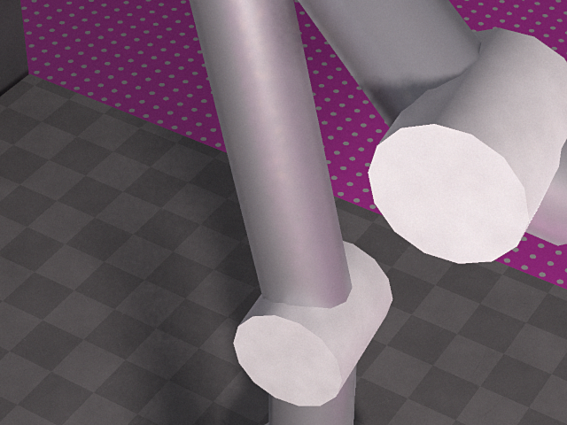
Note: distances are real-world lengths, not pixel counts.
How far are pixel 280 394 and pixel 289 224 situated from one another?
0.504 feet

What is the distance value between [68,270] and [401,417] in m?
0.359

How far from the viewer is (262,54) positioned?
102.0 cm

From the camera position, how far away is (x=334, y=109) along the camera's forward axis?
291.5 centimetres

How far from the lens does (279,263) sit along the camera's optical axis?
3.664 ft

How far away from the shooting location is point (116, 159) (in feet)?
5.392

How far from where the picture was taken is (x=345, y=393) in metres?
1.207

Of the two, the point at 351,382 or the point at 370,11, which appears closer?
the point at 370,11

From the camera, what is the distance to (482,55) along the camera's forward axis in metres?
0.829

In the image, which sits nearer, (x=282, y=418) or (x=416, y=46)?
(x=416, y=46)

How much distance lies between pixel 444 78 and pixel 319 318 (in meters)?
0.352

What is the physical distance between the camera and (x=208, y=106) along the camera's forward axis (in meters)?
2.917

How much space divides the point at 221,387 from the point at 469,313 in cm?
24.7

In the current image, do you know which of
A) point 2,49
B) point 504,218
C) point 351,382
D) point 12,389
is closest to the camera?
point 504,218

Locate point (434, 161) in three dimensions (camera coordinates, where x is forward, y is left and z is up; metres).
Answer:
(0.799, -0.076, 0.026)

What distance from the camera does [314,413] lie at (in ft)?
3.955

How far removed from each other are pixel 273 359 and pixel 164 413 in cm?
24.6

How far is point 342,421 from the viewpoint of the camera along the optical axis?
4.019ft

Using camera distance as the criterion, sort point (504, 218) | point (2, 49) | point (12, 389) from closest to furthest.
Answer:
point (504, 218), point (12, 389), point (2, 49)

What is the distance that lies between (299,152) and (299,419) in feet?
0.803

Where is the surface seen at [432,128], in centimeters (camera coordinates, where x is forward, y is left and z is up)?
(78.6, -7.4, 4.1)

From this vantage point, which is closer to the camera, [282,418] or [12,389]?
[282,418]

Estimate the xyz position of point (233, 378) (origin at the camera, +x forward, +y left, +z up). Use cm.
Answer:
(141.0, 4.4, -14.8)
